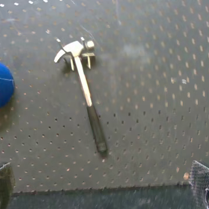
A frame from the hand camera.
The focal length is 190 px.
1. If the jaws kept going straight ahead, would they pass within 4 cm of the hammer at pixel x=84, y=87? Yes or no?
No.
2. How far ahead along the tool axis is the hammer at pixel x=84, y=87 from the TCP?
Approximately 23 cm.
